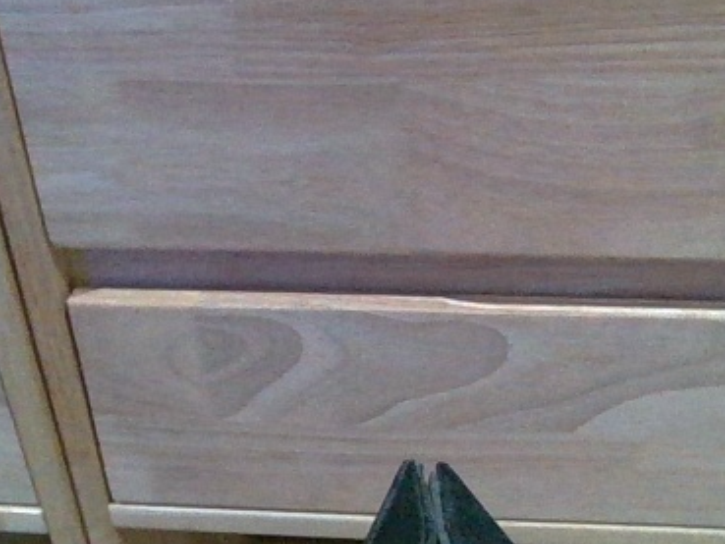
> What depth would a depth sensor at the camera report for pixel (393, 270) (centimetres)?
35.9 centimetres.
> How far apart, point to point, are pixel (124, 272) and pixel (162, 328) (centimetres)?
3.2 centimetres.
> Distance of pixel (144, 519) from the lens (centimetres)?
43.8 centimetres.
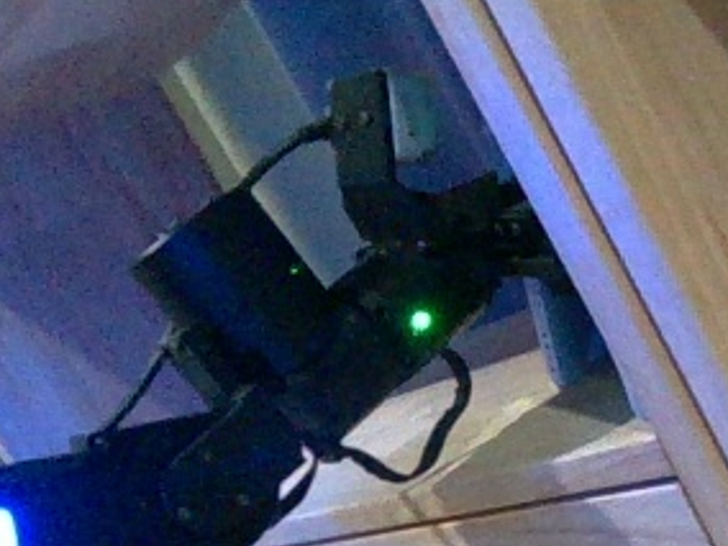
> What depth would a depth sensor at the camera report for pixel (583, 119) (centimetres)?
33.7 centimetres.
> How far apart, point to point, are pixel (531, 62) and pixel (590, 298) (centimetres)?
8.5 centimetres.
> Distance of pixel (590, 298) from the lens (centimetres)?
36.2 centimetres.
